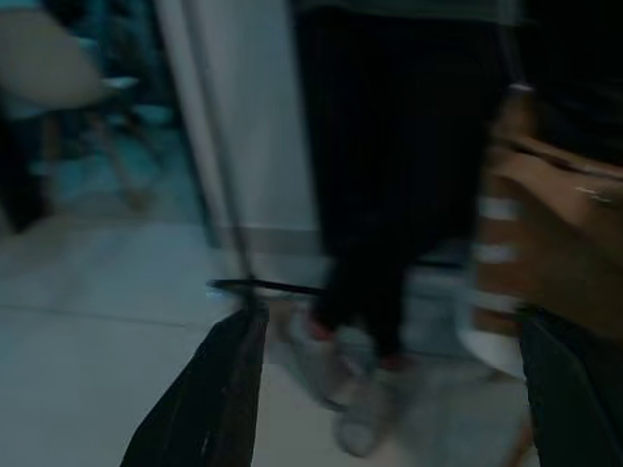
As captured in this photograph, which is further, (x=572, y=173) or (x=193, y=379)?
(x=572, y=173)

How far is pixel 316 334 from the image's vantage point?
3.469ft

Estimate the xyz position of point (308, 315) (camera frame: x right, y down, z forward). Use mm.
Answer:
(-5, 167, 1068)

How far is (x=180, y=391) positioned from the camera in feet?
0.267

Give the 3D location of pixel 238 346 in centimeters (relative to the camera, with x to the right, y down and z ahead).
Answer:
(-1.2, 1.9, 8.8)

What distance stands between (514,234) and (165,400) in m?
0.585

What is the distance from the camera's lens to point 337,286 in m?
0.984

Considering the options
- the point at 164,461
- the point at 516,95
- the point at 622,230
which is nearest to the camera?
the point at 164,461

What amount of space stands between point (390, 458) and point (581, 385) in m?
1.022

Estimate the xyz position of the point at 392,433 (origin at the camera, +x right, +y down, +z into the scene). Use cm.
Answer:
(16.4, 40.4, 105.6)

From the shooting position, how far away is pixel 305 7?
902 millimetres

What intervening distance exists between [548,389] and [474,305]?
615 mm

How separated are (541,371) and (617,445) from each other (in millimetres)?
25

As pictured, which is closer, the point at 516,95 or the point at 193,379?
the point at 193,379

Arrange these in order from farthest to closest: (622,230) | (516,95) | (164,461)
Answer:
(516,95)
(622,230)
(164,461)

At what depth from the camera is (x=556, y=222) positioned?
1.901 feet

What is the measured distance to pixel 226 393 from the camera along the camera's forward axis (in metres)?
0.079

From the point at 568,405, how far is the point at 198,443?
0.188 ft

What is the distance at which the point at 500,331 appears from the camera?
0.670m

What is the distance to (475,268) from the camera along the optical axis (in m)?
0.663

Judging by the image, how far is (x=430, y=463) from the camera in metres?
0.990

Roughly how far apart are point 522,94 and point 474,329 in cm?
34.6
